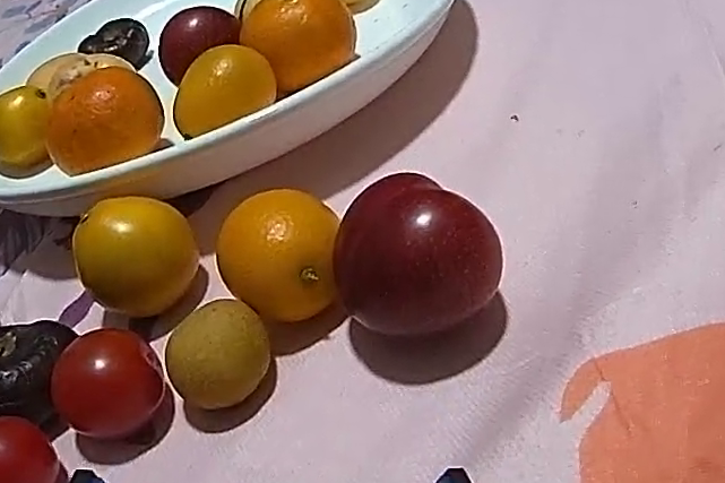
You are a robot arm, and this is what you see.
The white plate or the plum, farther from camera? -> white plate
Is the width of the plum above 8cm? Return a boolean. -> false
